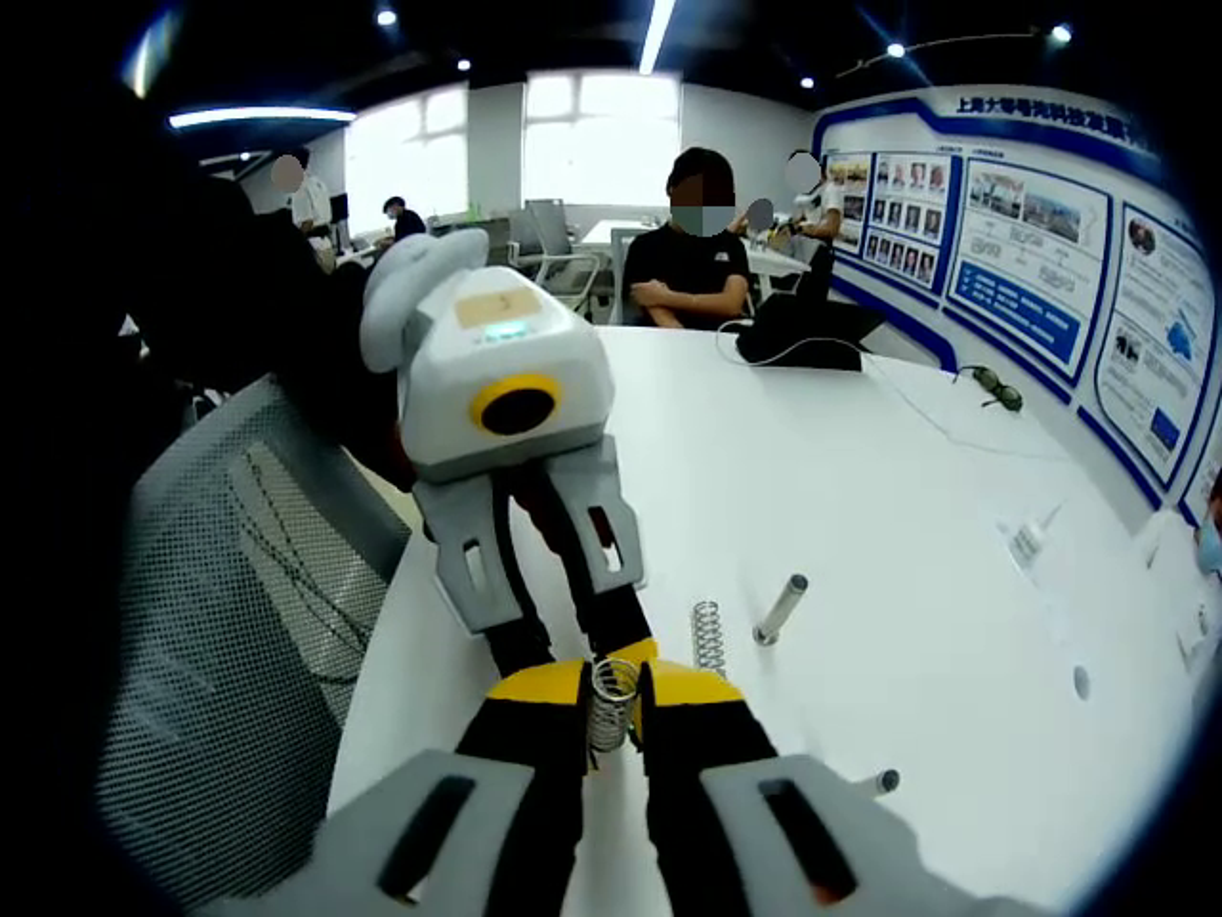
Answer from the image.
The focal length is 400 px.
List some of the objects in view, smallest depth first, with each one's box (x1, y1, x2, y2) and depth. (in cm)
- metal cylindrical pin: [752, 573, 808, 646], 21.6 cm
- black bag: [737, 294, 861, 371], 53.2 cm
- gray mesh chair: [609, 227, 651, 325], 111.5 cm
- gray mesh chair: [519, 201, 603, 311], 220.0 cm
- blue white poster: [827, 153, 873, 254], 249.8 cm
- gray mesh chair: [510, 208, 542, 266], 352.8 cm

